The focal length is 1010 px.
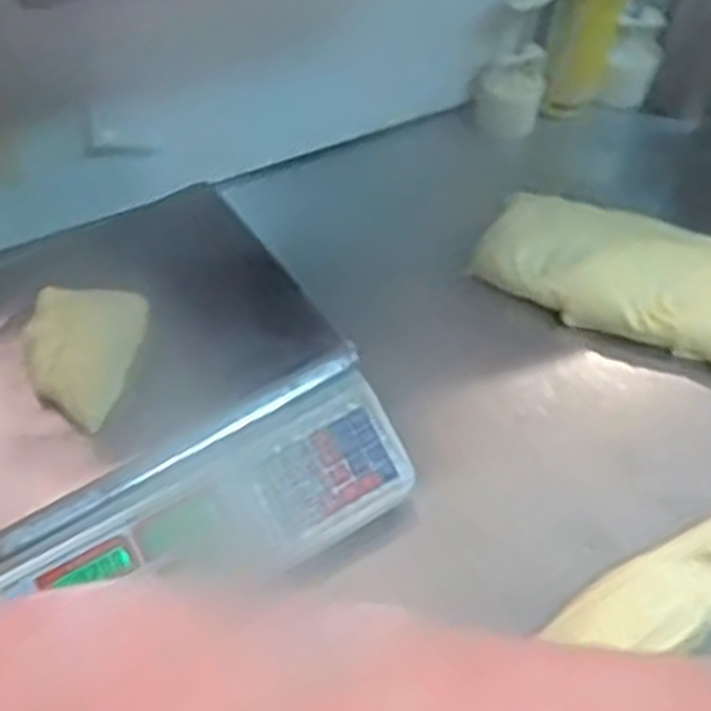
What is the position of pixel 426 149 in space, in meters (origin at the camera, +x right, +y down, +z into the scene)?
(0.073, -0.217, 1.088)

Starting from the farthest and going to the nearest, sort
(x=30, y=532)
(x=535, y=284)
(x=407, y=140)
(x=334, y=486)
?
(x=407, y=140) → (x=535, y=284) → (x=334, y=486) → (x=30, y=532)

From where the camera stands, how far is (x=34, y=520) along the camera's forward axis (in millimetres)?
715

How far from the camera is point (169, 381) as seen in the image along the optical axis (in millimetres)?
794

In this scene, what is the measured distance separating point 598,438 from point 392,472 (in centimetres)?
21.0

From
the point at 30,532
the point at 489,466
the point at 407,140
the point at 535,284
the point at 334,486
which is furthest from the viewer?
the point at 407,140

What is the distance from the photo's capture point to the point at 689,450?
928mm

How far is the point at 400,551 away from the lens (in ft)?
2.650

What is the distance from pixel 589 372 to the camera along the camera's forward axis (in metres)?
0.955

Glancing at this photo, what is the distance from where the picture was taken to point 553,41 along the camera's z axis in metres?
1.090

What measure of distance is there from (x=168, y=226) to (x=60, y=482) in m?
0.265

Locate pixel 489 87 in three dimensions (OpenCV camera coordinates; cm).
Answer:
(14.2, -28.7, 111.5)

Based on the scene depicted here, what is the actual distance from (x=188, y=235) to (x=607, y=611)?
1.524 feet

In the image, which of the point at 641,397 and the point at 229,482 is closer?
the point at 229,482

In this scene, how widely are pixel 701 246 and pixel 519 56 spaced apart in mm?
275

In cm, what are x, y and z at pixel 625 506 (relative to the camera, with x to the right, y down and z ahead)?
(23.2, 13.2, 90.3)

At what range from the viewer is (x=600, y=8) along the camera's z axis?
105.8cm

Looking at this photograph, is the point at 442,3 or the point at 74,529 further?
the point at 442,3

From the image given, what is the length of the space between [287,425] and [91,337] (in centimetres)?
16.8

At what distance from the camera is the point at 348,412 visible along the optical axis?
2.705 feet

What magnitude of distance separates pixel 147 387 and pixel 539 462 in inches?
13.88

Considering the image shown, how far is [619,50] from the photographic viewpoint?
45.83 inches
